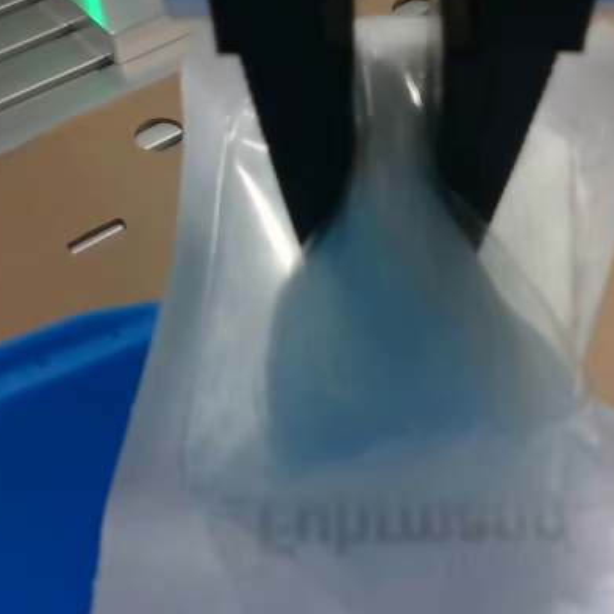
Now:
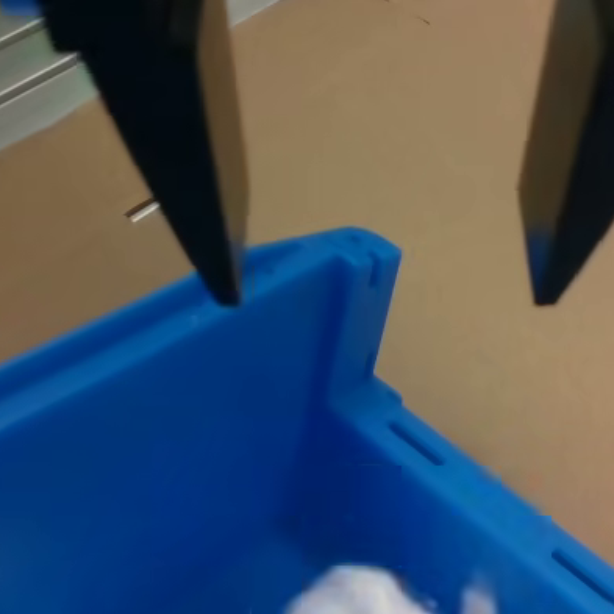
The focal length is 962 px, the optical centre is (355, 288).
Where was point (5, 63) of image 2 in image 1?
out of view
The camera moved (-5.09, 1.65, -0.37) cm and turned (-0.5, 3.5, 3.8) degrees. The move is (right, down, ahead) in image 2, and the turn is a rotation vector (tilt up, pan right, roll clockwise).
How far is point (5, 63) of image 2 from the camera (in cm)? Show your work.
Match in image 1: out of view, so can't triangulate
Estimated depth ≈ 50.2 cm
